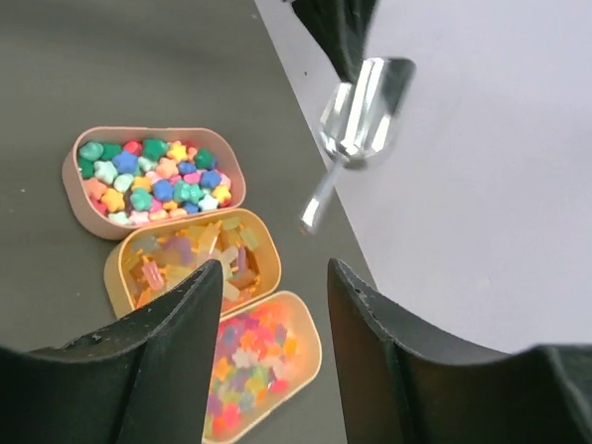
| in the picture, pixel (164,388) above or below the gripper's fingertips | below |
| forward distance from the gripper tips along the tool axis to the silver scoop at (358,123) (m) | 0.171 |
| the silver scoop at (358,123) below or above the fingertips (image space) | above |
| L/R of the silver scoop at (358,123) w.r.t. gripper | right |
